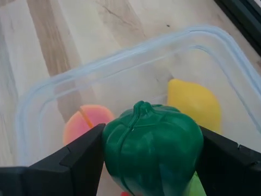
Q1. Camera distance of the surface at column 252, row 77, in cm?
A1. 12 cm

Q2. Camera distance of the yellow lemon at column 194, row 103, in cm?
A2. 14 cm

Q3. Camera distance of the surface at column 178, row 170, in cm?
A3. 7 cm

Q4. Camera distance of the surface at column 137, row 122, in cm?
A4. 8 cm

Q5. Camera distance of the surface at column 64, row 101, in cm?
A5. 20 cm

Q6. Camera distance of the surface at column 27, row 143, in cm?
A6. 19 cm

